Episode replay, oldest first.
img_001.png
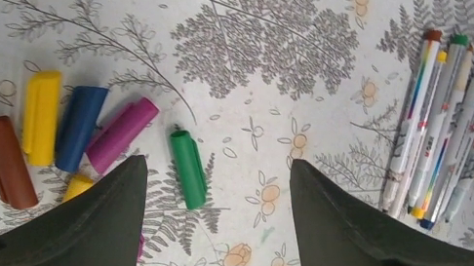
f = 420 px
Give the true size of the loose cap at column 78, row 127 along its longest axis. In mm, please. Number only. 41
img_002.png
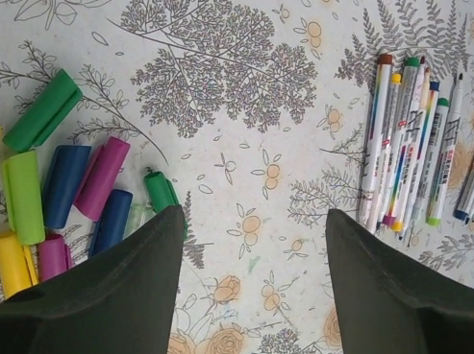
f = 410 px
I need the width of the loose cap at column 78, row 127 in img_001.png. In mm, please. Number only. 15
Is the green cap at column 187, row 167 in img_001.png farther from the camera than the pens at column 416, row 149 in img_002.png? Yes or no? No
